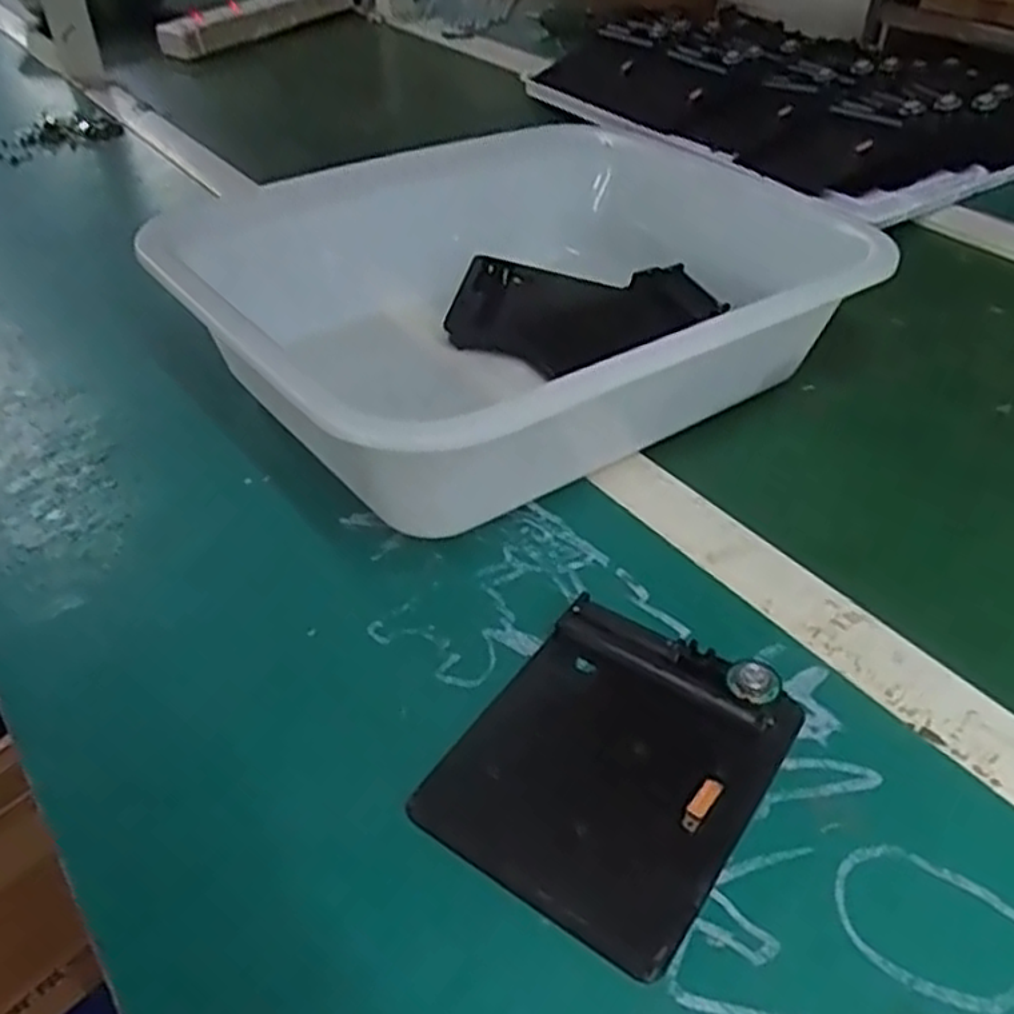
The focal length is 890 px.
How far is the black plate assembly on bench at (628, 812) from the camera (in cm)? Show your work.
Endpoints: (760, 662), (571, 935)
Actual span: about 13.0 cm
Apparent span = sqrt((760 - 571)^2 + (935 - 662)^2) = 332 px
Depth = focal length * actual span / apparent span = 890 * 13.0 / 332 = 34.8 cm
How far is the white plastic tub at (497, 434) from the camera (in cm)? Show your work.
Endpoints: (257, 401), (884, 234)
Actual span: about 39.5 cm
Apparent span = sqrt((884 - 257)^2 + (401 - 234)^2) = 649 px
Depth = focal length * actual span / apparent span = 890 * 39.5 / 649 = 54.2 cm
